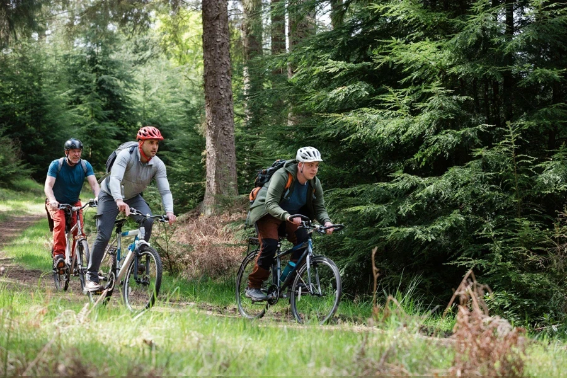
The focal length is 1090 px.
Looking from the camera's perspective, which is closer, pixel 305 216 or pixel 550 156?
pixel 305 216

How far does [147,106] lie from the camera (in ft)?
238

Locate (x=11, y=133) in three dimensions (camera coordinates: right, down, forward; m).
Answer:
(-14.00, -2.86, 56.09)

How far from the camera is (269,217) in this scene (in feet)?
42.7

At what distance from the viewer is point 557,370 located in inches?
314

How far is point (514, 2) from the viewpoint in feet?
49.8

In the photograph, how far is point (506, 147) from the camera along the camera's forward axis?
1423 centimetres

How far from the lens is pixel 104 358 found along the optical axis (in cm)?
670

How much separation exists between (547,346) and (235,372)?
3953 mm

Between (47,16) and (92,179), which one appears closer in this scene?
(92,179)

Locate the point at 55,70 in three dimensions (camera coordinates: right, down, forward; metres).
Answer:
(-12.39, -6.44, 59.22)

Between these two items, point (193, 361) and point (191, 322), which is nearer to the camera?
point (193, 361)

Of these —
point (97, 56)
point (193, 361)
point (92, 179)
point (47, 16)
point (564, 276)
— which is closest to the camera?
point (193, 361)

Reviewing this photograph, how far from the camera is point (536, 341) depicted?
9.87 metres

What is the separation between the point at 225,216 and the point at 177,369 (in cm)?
1731

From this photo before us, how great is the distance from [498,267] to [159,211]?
908 cm

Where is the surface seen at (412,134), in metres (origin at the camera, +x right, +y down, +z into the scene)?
(1.87, -0.79, 15.73)

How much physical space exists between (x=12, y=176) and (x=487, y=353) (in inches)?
1869

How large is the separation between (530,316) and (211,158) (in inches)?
530

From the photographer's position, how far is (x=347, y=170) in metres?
18.2

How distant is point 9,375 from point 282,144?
13015mm

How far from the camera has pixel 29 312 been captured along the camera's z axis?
9.06 metres

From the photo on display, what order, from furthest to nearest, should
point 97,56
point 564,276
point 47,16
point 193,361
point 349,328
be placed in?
1. point 97,56
2. point 47,16
3. point 564,276
4. point 349,328
5. point 193,361
